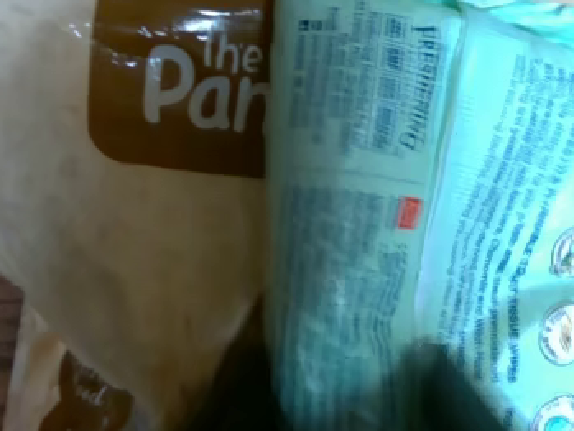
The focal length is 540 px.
Does the hand's line of travel pass the teal packet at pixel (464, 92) at a distance of 3 centimetres or less? Answer: no
Forward distance along the tool axis, fingertips to the teal packet? Answer: 0.7 centimetres
